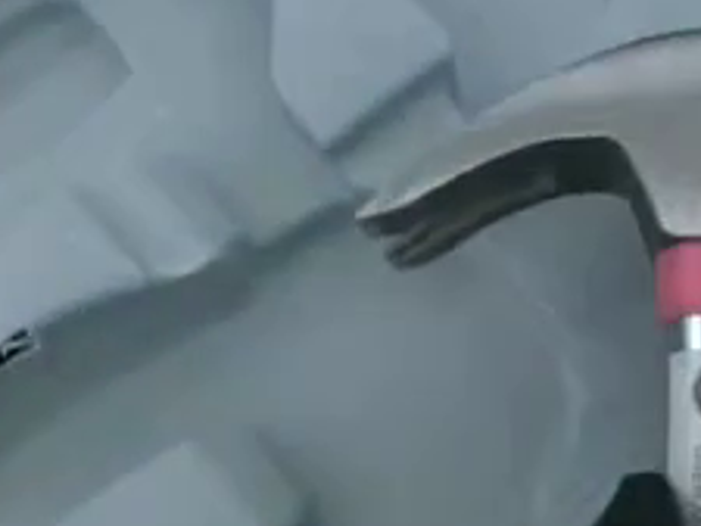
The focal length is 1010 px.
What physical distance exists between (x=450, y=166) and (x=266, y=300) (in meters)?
0.05

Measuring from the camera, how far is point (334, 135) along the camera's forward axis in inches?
5.81

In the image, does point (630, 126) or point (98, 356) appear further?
point (98, 356)

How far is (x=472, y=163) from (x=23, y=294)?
67mm

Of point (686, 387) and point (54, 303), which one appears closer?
point (686, 387)

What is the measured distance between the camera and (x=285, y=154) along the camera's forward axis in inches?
6.06

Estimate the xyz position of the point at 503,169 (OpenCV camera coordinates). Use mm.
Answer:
(16, -10, 109)

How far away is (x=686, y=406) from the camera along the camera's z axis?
92mm

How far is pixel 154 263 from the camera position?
5.75 inches

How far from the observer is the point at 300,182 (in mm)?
152

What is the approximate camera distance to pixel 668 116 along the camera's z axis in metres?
0.10

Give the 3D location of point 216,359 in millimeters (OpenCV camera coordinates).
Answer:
(-18, 14, 151)

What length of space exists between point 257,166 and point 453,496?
55 millimetres

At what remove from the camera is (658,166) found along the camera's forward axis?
99 millimetres

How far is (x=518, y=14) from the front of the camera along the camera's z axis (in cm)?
15.6

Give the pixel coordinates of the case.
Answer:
(200, 431)
